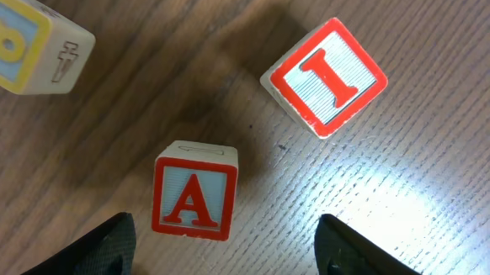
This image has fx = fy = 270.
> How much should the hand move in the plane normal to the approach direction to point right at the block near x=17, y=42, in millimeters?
left: 69, up: 59
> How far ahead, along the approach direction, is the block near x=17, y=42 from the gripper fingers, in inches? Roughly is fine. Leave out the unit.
1
